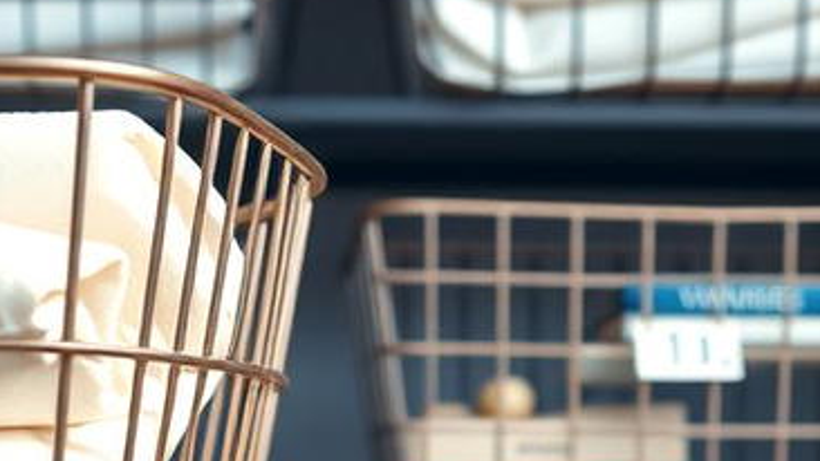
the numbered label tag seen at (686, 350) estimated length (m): 0.07
